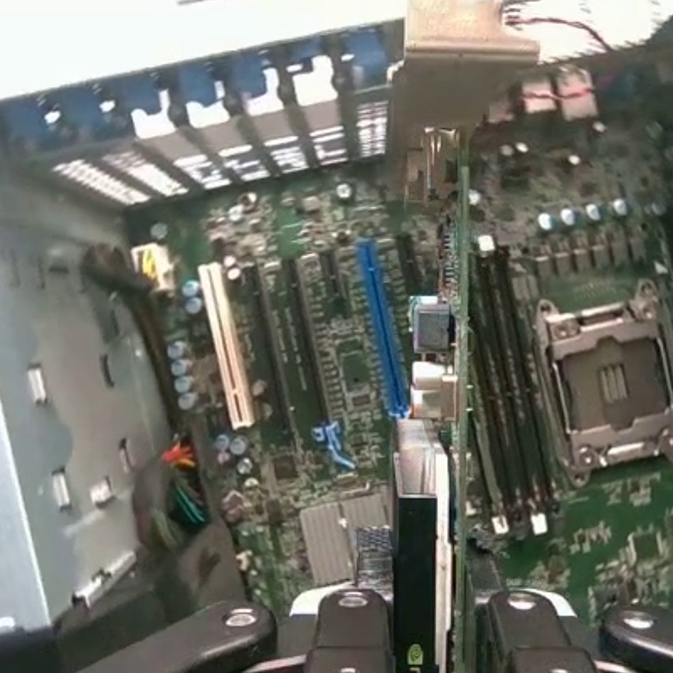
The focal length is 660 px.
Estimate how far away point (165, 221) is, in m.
0.35
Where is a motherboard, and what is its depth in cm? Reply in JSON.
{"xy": [633, 463], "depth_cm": 36.0}
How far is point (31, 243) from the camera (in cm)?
24.9
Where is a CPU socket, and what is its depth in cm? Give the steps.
Pixel: (609, 357)
Edge pixels: (599, 308), (629, 462)
Apparent size = sqrt((629 - 599)^2 + (462 - 308)^2) = 157 px
Real size: about 8.4 cm
Depth = focal length * real size / apparent size = 660 * 8.4 / 157 = 35.3 cm
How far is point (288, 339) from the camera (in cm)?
35.3
